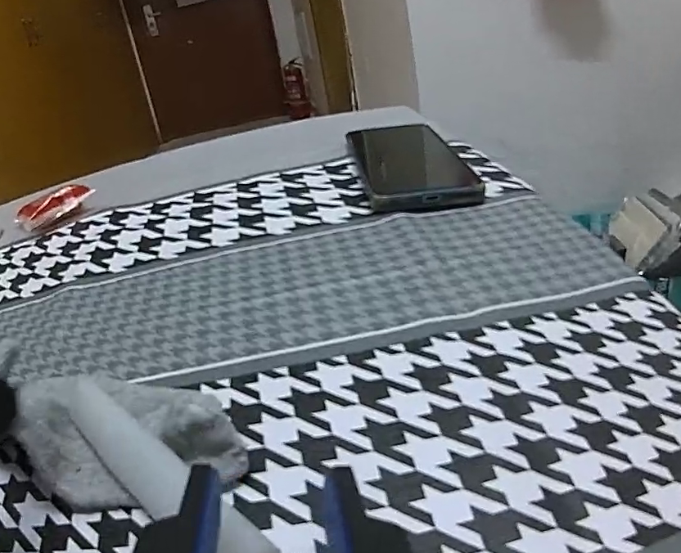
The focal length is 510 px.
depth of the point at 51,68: 180.4 centimetres
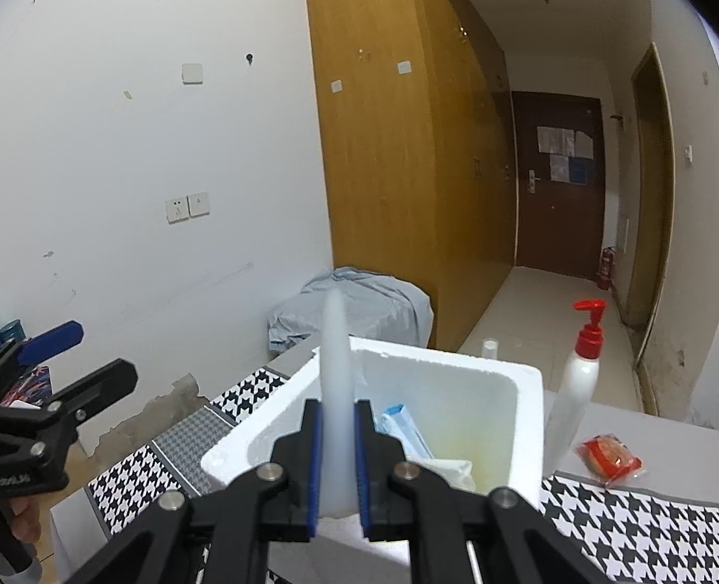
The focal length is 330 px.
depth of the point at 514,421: 17.1 centimetres
